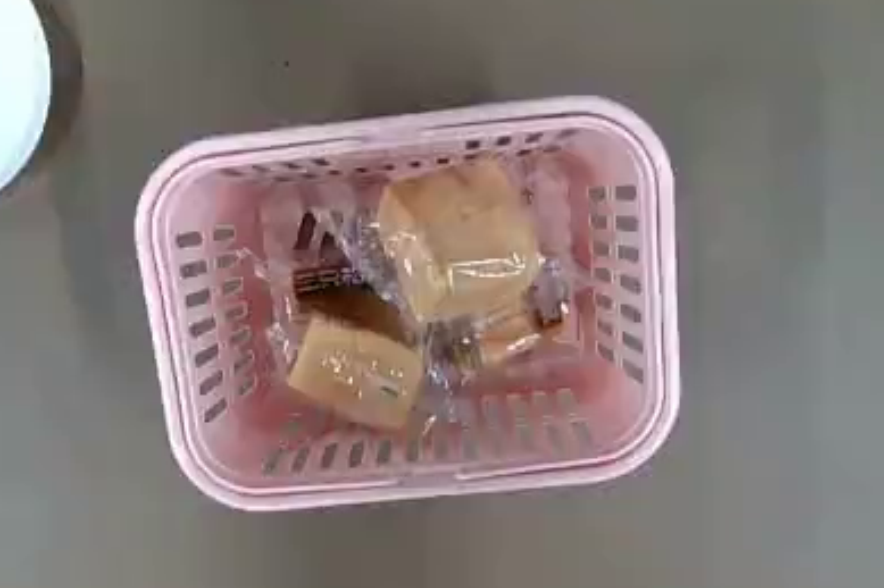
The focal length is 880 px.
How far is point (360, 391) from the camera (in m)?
0.51
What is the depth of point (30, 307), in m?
0.62
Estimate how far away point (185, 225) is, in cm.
48.6
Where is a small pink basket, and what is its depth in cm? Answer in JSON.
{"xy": [248, 439], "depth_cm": 55.3}
